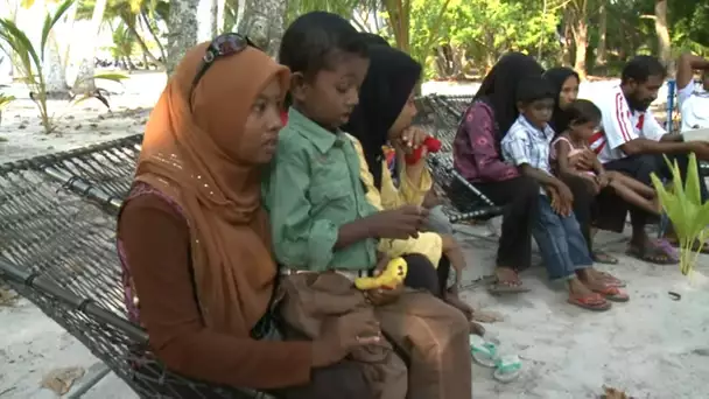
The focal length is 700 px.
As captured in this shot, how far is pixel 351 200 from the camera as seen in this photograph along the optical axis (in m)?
2.10

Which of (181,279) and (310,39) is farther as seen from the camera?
(310,39)

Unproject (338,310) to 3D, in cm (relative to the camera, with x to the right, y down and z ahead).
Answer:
(-4, 29, 180)

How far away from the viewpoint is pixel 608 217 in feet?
15.1

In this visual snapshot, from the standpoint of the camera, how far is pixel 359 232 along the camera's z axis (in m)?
1.98

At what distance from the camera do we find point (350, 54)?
2.12 meters

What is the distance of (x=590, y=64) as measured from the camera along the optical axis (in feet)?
82.9

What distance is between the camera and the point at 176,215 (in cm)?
158

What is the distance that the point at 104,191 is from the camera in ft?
9.11

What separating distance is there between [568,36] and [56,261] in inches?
882

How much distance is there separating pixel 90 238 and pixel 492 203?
238 centimetres

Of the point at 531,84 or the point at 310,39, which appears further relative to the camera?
the point at 531,84

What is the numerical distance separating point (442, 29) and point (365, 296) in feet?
52.9

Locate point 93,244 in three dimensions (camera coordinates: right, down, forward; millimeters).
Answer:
(-955, 165, 2574)

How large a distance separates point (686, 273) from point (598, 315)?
0.92 metres

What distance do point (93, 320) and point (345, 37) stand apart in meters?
1.08

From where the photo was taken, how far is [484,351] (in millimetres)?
3219

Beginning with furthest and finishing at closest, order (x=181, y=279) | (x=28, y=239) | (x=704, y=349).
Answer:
(x=704, y=349) > (x=28, y=239) > (x=181, y=279)

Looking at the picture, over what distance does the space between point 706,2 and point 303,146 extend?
68.1 ft

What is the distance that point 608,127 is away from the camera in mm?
4602

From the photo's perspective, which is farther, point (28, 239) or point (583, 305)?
point (583, 305)

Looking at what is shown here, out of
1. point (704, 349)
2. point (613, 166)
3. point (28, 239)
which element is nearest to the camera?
point (28, 239)

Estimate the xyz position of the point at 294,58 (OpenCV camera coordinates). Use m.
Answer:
(-0.19, -0.43, 2.17)
